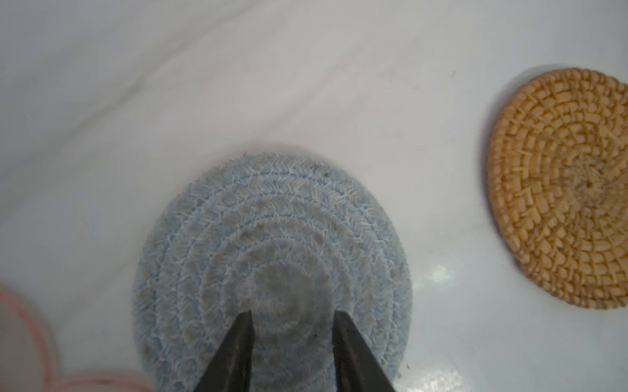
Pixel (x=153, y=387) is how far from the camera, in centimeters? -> 9.6cm
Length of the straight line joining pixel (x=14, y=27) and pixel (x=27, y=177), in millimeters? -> 57mm
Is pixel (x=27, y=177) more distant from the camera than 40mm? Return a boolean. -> true
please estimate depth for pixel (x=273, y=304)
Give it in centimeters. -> 10.3cm
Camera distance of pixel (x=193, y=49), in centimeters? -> 10.6cm
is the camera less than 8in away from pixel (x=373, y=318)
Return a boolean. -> true
